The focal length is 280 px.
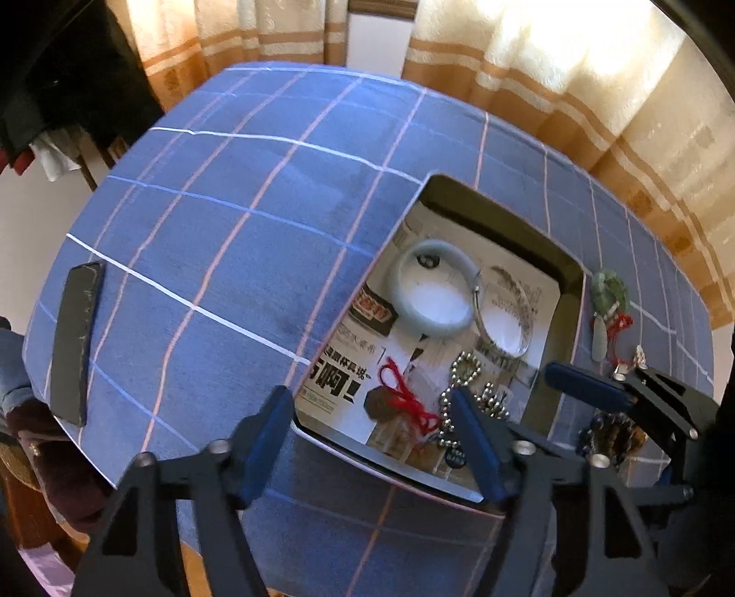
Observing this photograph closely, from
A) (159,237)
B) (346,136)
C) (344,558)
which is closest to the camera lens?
(344,558)

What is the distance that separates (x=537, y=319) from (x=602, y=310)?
0.329 ft

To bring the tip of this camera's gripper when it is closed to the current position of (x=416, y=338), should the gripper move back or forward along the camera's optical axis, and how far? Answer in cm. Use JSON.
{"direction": "forward", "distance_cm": 6.5}

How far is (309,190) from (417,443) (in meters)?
0.216

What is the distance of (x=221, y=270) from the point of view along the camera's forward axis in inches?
7.57

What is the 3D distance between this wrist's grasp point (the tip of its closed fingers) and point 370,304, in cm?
7.6

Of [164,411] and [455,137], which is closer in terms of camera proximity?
[164,411]

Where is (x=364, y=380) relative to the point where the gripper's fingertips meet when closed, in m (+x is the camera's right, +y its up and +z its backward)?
(-0.004, -0.007, -0.050)

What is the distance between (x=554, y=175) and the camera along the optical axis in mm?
274

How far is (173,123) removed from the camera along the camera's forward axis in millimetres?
244

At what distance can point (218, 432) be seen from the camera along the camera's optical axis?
0.158 metres

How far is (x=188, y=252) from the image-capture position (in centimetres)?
19.3

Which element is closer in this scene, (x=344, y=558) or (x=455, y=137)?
(x=344, y=558)

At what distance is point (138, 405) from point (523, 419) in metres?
0.293

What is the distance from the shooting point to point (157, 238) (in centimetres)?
19.4

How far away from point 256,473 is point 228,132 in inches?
13.10

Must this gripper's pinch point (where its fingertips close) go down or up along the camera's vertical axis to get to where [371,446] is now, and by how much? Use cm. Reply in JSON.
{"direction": "down", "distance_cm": 4.9}

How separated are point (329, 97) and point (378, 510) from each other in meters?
0.419

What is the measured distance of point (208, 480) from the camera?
0.058 metres

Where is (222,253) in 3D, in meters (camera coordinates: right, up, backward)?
(-0.115, 0.049, -0.196)

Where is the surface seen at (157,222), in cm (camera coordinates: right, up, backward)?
(-20.0, 8.8, -19.9)

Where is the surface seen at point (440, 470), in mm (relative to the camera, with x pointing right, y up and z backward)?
(48, -104, -167)

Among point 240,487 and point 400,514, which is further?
point 400,514

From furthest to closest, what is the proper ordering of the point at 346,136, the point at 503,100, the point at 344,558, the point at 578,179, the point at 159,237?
1. the point at 503,100
2. the point at 578,179
3. the point at 346,136
4. the point at 159,237
5. the point at 344,558

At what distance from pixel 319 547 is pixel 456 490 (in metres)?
0.102

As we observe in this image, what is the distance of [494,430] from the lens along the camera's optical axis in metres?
0.083

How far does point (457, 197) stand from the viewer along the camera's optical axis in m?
0.203
